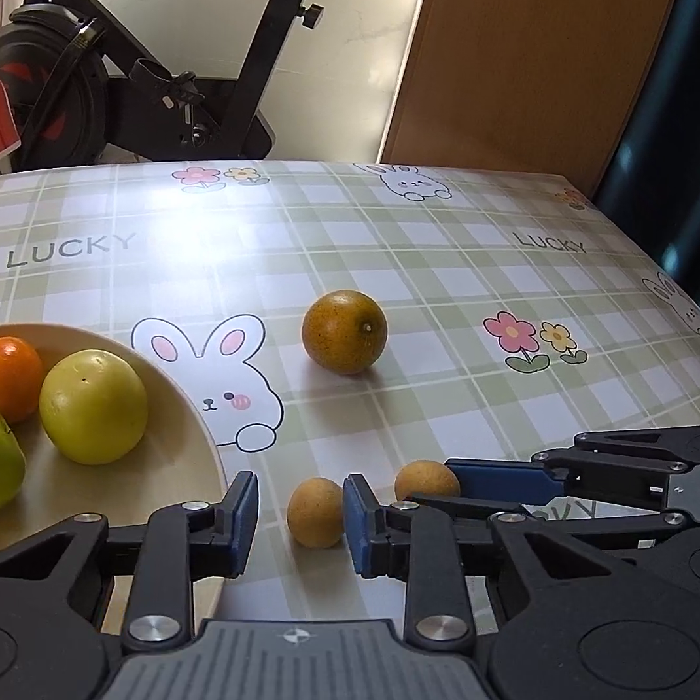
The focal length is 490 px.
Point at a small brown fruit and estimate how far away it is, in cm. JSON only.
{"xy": [345, 326], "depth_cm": 23.0}
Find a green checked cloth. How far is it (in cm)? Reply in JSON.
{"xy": [534, 330], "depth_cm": 31.1}
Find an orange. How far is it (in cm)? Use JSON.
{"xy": [7, 371], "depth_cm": 18.4}
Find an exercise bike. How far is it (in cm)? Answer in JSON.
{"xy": [54, 43], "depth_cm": 80.5}
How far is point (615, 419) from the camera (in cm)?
26.4
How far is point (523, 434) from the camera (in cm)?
24.8
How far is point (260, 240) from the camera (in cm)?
33.0
